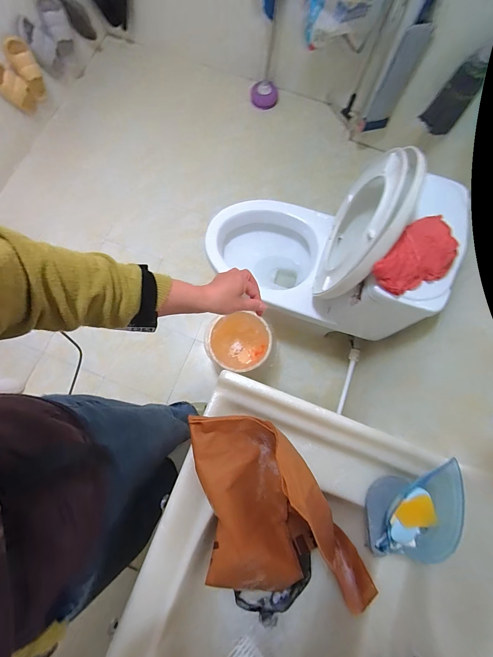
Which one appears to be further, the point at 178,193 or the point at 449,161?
the point at 178,193

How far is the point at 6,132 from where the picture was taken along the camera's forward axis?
4.689 ft

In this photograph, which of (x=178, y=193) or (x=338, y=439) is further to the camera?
(x=178, y=193)

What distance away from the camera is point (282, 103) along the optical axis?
168.6 cm

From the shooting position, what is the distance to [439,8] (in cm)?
100.7

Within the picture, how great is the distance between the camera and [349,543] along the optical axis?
1.665ft

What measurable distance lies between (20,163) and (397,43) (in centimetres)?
175.4

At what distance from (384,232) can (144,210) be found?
4.508ft

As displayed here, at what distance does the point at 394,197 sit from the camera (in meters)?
0.624

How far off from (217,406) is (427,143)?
153.1cm

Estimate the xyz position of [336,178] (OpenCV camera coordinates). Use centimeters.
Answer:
(47.5, -79.0, 158.0)

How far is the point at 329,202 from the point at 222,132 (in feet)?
2.522

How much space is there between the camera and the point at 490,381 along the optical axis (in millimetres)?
557

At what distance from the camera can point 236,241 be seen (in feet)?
3.989

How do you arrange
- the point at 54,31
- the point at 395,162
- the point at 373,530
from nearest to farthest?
1. the point at 373,530
2. the point at 395,162
3. the point at 54,31

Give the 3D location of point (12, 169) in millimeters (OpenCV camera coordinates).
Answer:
(-1156, -783, 1476)

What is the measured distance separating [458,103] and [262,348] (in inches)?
48.59

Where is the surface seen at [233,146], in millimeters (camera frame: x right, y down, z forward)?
(-76, -1036, 1702)

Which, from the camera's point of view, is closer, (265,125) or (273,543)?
(273,543)

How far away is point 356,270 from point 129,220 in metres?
1.326

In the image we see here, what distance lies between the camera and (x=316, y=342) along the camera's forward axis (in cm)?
134.1

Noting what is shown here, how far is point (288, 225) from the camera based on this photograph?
3.698 ft

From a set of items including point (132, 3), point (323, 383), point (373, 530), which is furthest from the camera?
point (132, 3)
